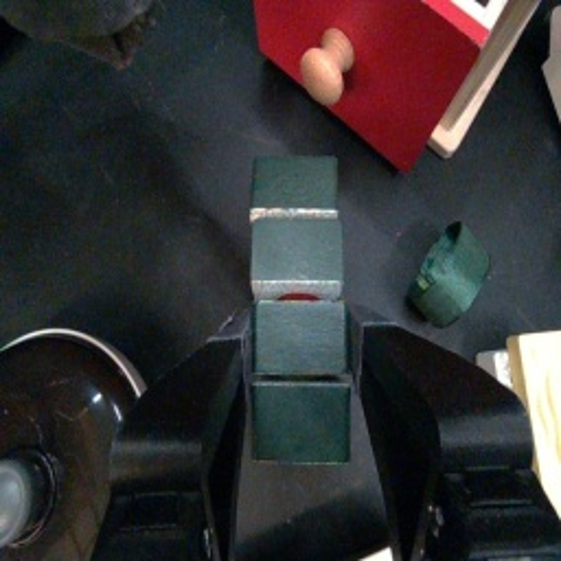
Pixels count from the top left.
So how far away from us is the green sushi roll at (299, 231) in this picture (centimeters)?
The camera is 13.2 cm from the green sushi roll at (299, 231).

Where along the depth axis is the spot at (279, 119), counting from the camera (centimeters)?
It's roughly 23.4 cm from the lens.

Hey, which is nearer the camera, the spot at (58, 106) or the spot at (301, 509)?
That would be the spot at (301, 509).

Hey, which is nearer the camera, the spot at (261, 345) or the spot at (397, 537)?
It's the spot at (397, 537).

